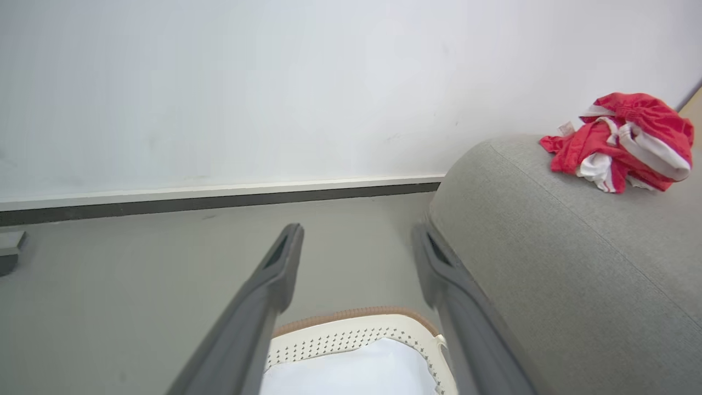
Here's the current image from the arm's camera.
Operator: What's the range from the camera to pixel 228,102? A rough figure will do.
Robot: 54cm
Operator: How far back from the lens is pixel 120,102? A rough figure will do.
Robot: 47cm
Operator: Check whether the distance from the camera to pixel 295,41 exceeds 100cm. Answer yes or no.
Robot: no
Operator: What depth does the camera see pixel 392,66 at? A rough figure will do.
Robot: 60cm
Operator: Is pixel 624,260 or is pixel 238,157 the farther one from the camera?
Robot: pixel 238,157
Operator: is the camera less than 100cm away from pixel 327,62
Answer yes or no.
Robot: yes
